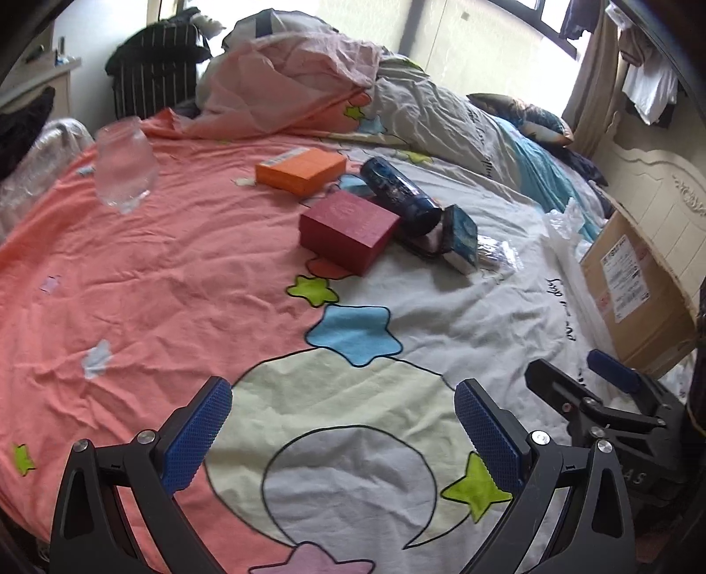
- camera to the surface at [153, 109] distance pls
Round it.
- 53 centimeters.
- From the camera's point of view, is the surface at [505, 134] more than 100 centimeters away?
- No.
- How much larger is the depth of the surface at [459, 226] than that of the surface at [329, 515]? Round it.
- 13 centimeters.
- Tell me how far it is between the surface at [234, 338] and the surface at [459, 226]. Round it.
- 23 centimeters.
- Is the camera more than 5 centimeters away from the surface at [402, 531]?
- Yes.
- Between the surface at [329, 515] and the surface at [402, 531], how far is it? Round it.
- 5 centimeters.
- Give the depth of the surface at [234, 338] relative to the camera. Round it.
- 18 centimeters.
